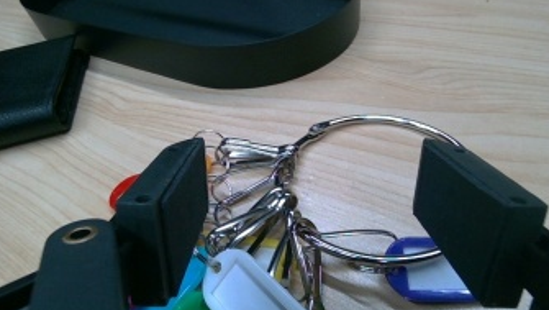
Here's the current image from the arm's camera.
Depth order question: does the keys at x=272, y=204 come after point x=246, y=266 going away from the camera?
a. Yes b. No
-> a
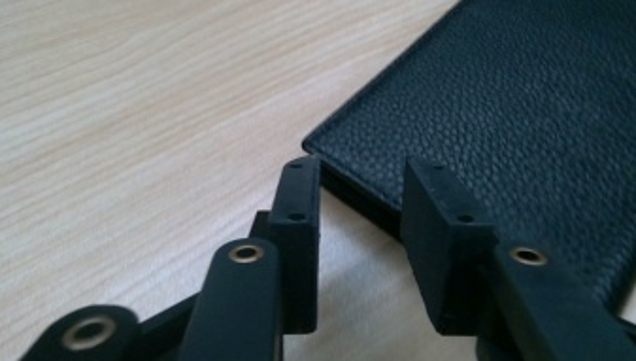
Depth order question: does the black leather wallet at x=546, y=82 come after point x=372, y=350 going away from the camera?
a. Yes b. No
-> a
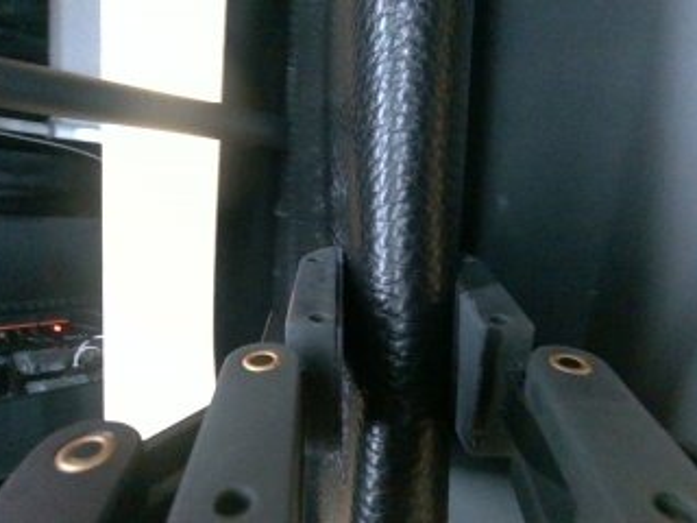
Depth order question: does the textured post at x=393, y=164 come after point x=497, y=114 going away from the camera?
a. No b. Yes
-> a
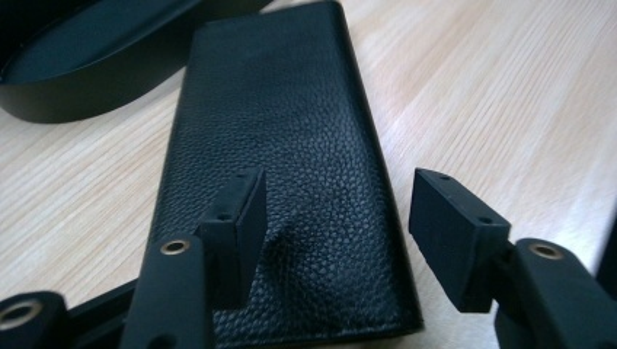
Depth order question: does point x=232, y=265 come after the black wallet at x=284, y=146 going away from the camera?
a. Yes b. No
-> b
